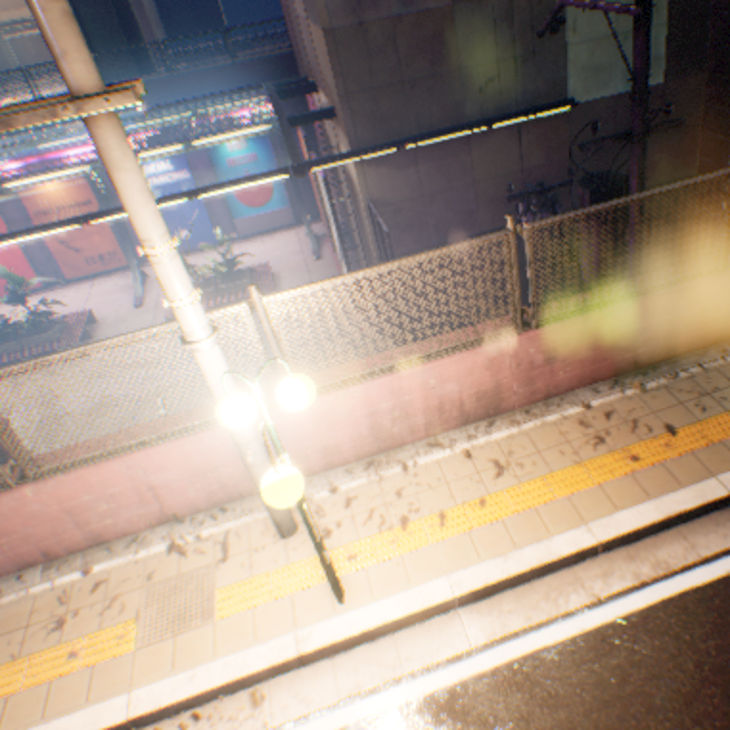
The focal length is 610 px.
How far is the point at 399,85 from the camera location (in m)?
15.4

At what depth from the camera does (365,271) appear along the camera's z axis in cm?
558

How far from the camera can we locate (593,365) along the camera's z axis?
678cm

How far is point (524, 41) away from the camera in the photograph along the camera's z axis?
50.1 feet

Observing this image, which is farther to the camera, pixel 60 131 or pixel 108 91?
pixel 60 131

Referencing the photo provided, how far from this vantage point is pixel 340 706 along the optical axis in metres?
5.02

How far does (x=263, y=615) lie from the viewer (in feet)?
18.5

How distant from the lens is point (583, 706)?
4496mm

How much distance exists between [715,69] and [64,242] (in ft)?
86.9

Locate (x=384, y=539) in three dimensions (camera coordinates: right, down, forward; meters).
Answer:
(0.22, 1.68, 5.96)

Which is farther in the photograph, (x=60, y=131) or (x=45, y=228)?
(x=60, y=131)

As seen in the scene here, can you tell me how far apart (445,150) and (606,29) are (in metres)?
5.29

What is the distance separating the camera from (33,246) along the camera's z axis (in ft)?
91.5

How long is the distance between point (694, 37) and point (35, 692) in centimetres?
1973

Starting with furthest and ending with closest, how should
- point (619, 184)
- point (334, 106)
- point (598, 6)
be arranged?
point (334, 106)
point (619, 184)
point (598, 6)

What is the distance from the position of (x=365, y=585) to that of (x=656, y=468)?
305 centimetres

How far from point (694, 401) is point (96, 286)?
26.9m

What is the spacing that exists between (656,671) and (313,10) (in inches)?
614

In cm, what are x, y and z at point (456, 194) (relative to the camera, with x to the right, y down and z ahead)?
(270, -486, 1719)

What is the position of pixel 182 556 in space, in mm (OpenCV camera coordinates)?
(-1750, 1899, 6434)

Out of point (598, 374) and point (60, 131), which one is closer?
point (598, 374)

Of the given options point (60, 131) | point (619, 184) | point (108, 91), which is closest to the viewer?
point (108, 91)

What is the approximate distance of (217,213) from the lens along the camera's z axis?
28.4 m
